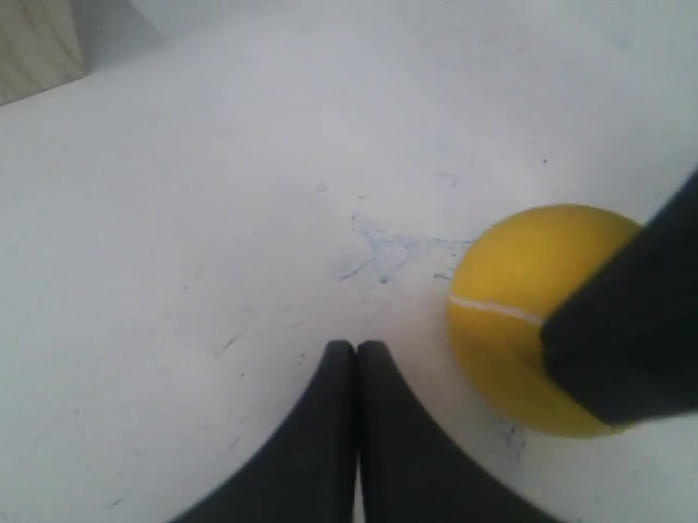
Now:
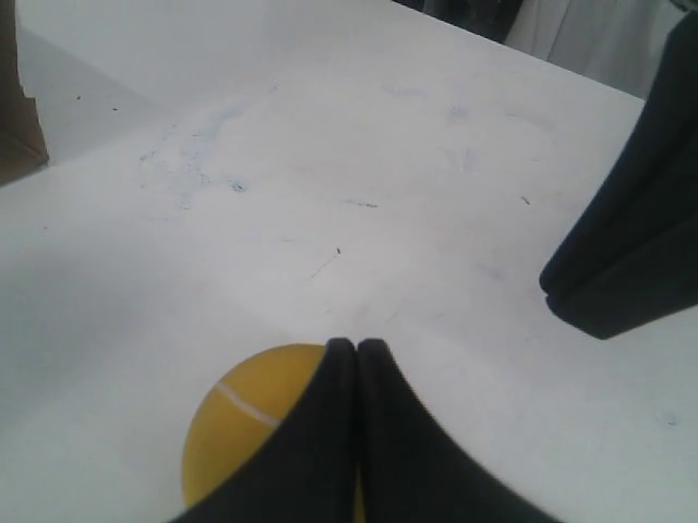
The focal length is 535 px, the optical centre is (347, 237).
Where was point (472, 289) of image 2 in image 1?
[592, 60]
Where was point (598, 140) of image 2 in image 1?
out of view
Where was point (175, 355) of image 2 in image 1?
[326, 36]
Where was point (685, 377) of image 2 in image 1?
out of view
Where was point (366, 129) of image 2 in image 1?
out of view
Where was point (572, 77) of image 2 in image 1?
out of view
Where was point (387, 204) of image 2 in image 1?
out of view
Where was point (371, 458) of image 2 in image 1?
on the gripper
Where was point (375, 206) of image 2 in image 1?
out of view
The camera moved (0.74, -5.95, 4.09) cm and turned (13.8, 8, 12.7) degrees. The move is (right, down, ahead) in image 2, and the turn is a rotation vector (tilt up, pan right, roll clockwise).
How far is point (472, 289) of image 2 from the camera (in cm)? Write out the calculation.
Match in image 1: (592, 60)
Lens distortion: small
Corrected for the turn = (592, 60) rotated by (-13.8, -8, -12.7) degrees = (470, 163)
Shift in y = 163 - 289 = -126 px
Pixels from centre = 163 - 237 = -74 px
Depth = (focal length * move down - pixels from centre * move ahead) / shift = (535 * (-5.95) - (-74) * 4.09) / (-126) = (-3183.25 - (-302.66)) / (-126) = -2880.59 / (-126) = 22.9 cm
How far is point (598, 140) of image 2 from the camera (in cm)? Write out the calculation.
Match in image 1: out of view, so can't triangulate
Estimated depth: about 37.2 cm
